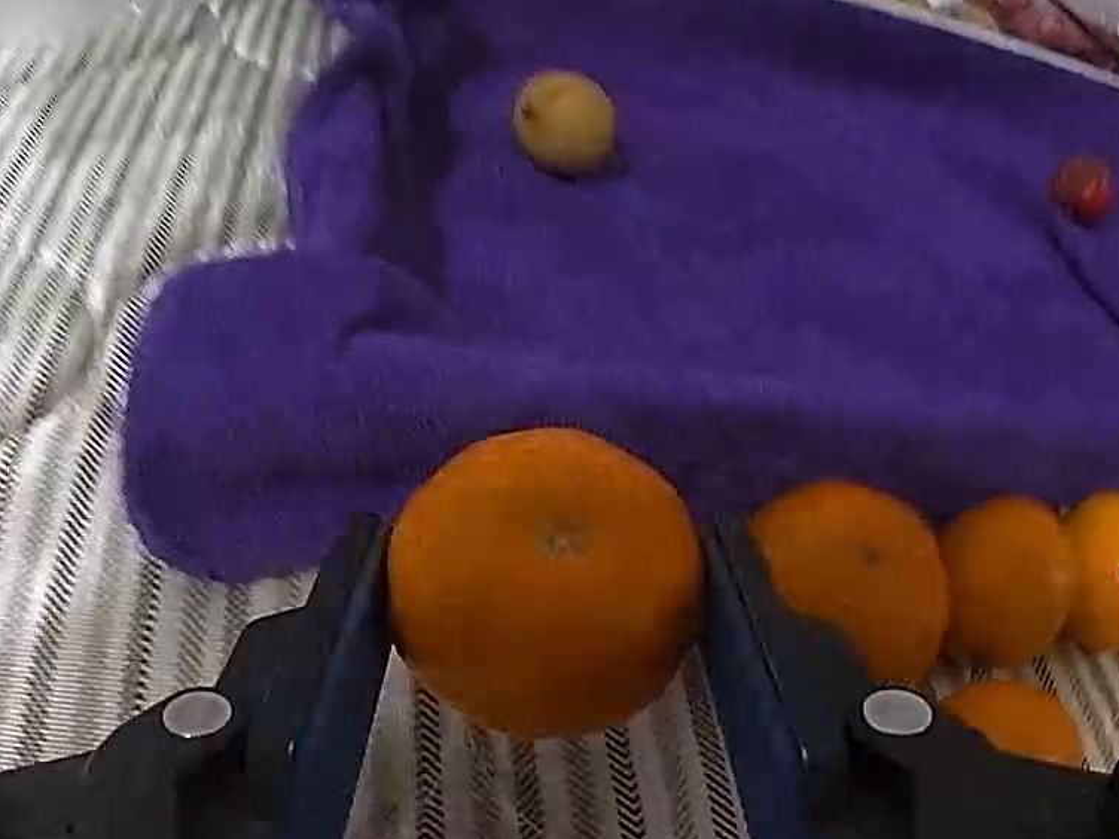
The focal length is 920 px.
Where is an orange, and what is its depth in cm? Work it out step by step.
Position in the image: (545, 560)
Opposite edges: (387, 583), (700, 583)
Apparent span = 700 - 387 = 313 px
Physical span ≈ 3.8 cm
Distance from the camera = focal length × physical span / apparent span = 920 × 3.8 / 313 = 11.2 cm
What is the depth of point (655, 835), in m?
0.13
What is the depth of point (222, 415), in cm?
13.4
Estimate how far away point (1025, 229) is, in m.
0.28
